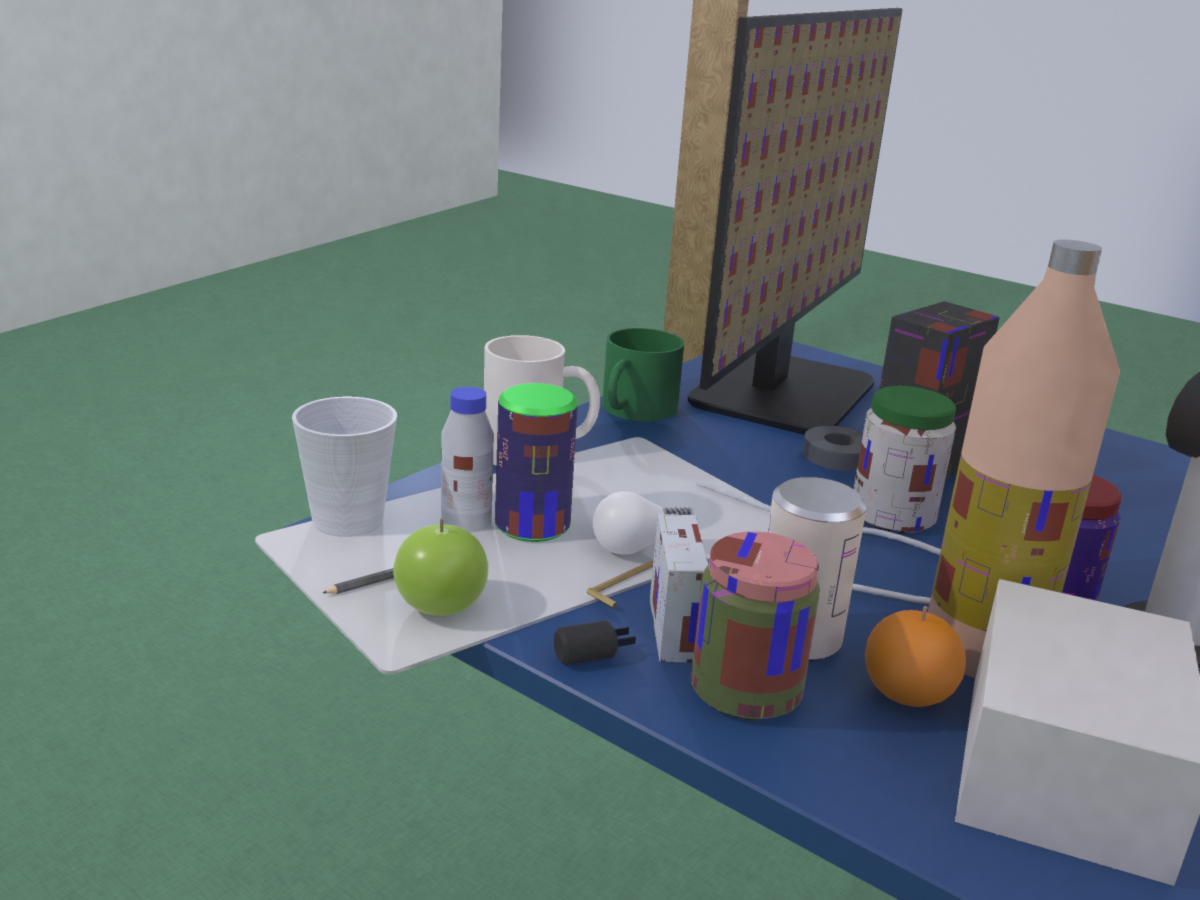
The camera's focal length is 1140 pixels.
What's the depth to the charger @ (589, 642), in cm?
80.1

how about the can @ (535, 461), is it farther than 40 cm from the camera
Yes

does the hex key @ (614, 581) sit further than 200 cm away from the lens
No

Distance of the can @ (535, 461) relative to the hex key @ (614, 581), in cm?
11.8

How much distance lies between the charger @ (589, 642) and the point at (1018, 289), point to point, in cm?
470.9

